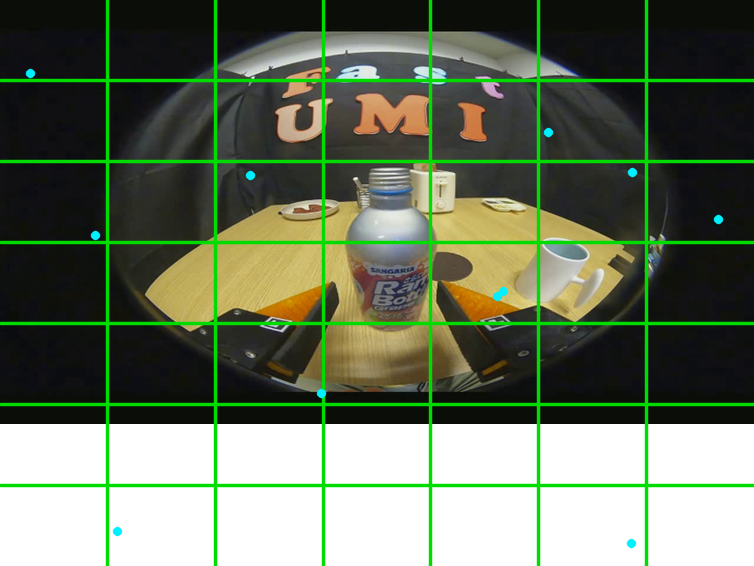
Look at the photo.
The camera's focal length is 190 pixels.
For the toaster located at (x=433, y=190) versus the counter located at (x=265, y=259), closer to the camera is the counter.
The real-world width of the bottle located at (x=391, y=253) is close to 57 millimetres.
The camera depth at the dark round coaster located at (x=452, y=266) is 243 millimetres.
